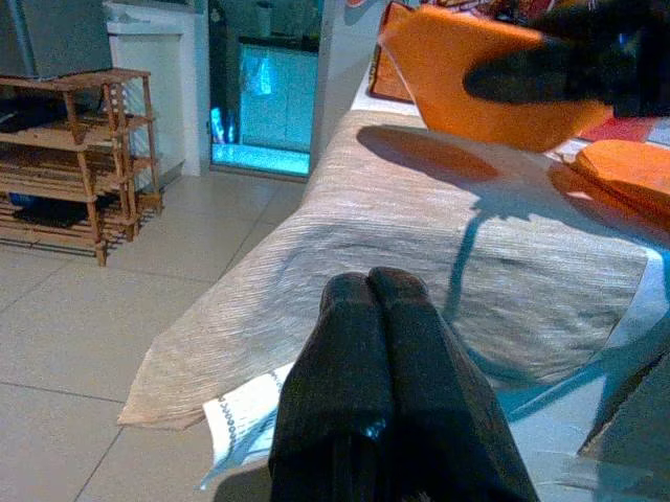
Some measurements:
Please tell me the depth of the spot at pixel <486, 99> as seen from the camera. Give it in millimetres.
245 millimetres.

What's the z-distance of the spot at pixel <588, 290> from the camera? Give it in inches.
8.8 inches.

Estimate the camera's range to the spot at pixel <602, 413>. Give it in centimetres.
28.7 centimetres.

